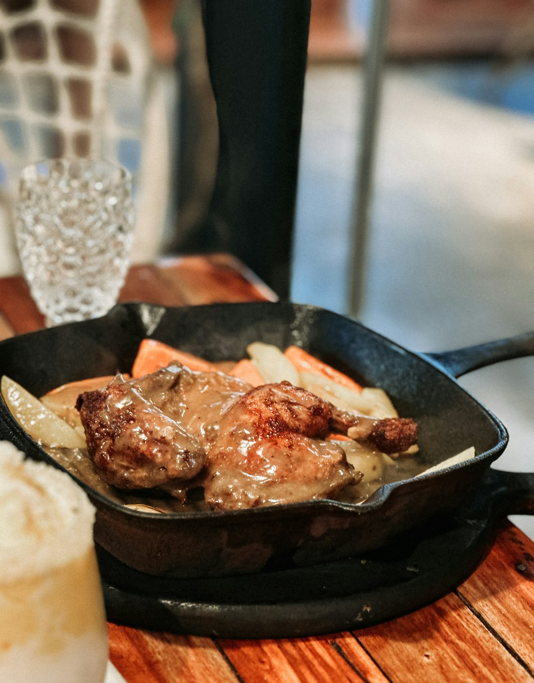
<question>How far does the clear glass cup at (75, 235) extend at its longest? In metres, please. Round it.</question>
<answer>0.11 m</answer>
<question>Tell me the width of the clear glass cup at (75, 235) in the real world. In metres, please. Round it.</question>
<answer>0.08 m</answer>
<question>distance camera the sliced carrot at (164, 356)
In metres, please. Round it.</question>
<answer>0.79 m</answer>
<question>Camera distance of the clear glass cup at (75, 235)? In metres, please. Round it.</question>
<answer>0.87 m</answer>
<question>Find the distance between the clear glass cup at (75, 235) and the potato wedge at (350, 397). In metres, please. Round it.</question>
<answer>0.22 m</answer>
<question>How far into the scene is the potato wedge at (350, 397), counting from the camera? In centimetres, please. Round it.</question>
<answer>77 cm</answer>
